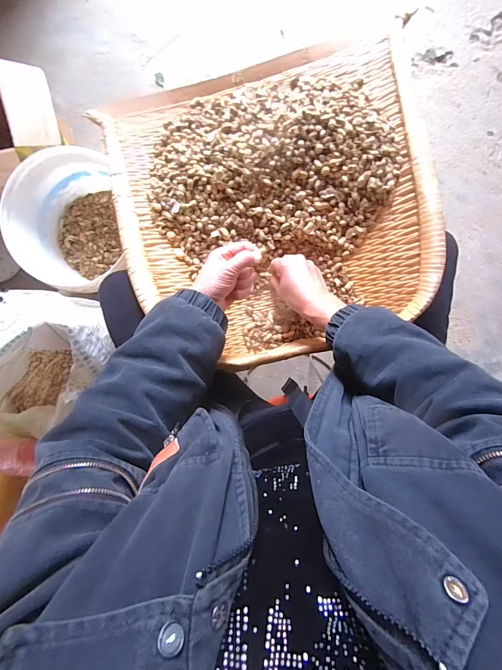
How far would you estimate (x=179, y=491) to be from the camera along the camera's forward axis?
10.17 inches

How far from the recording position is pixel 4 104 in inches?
28.09

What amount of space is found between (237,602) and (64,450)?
193mm

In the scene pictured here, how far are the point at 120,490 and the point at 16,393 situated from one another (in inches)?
33.94

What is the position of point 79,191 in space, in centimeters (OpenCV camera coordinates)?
(-45.0, -37.7, 83.5)

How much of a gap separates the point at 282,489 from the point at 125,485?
5.61 inches

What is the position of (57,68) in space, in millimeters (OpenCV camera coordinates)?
(-614, -847, 1001)

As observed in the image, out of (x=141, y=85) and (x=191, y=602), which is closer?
(x=191, y=602)

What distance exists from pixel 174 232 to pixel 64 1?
42.82 inches

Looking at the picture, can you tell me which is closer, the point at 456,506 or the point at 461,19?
the point at 456,506

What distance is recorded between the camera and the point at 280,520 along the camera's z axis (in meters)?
0.242

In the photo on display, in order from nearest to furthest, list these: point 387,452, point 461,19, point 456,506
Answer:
point 456,506 < point 387,452 < point 461,19

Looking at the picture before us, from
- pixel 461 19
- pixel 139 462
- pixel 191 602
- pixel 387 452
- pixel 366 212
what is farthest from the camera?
pixel 461 19

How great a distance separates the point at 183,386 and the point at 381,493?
0.238m

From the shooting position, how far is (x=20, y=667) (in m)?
0.150

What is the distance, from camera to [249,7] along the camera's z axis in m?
0.974

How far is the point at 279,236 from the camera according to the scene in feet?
1.831

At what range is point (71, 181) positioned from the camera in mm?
792

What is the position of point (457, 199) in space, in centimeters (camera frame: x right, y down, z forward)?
(62.3, -40.7, 92.9)

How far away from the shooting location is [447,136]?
0.911 meters

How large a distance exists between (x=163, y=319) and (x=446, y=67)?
114.9 cm

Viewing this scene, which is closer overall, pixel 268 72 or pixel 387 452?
pixel 387 452

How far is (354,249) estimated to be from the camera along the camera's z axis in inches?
21.28
